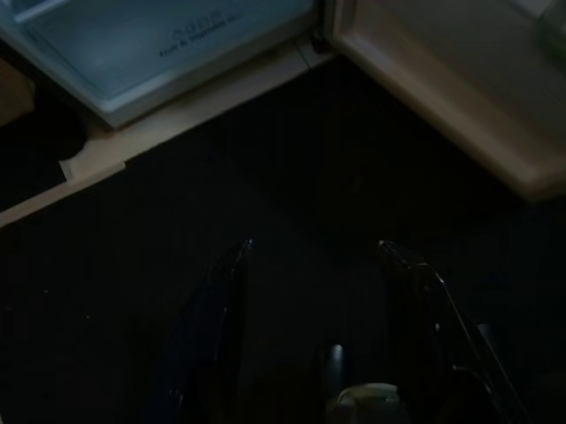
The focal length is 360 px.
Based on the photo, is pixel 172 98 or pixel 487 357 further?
pixel 172 98

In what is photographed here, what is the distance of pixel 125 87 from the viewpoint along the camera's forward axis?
45.5 centimetres

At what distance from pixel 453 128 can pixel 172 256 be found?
0.398 metres

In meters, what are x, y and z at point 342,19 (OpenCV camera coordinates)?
(0.072, -0.241, 0.451)

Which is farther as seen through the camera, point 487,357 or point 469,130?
point 469,130

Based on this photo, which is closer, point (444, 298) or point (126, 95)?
point (444, 298)

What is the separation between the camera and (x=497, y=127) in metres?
0.419

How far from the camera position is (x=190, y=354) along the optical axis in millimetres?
66

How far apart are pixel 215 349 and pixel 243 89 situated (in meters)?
0.496

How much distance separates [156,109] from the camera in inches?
20.26

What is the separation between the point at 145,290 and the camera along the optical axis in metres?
0.470

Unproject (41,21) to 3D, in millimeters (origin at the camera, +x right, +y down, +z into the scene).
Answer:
(-226, -175, 330)

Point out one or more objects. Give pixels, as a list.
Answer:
- dark mat [177, 266]

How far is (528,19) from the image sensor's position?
0.285 metres

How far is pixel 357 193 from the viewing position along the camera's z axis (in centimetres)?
48.6

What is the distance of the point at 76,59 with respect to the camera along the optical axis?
38.6cm

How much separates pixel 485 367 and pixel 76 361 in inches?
20.83

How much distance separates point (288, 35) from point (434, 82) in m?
0.216
